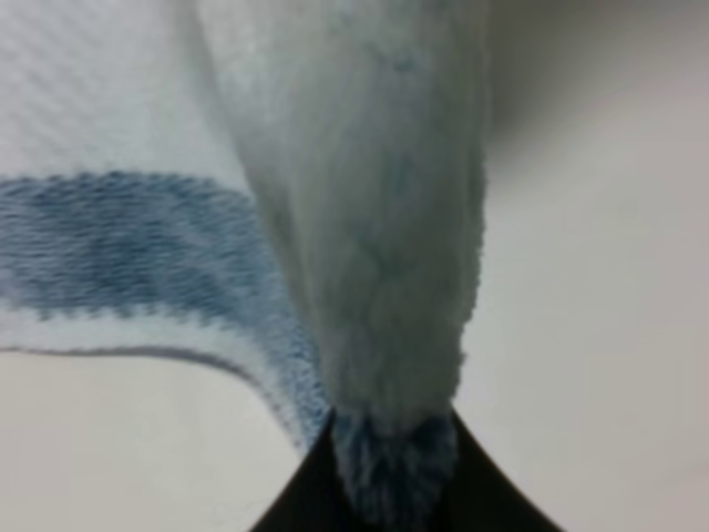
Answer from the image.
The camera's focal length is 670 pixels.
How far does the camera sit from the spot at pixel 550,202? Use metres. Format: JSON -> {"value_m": 0.224}
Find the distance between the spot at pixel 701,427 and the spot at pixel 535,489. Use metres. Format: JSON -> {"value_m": 0.065}
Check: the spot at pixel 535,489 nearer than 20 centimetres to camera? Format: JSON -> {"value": false}
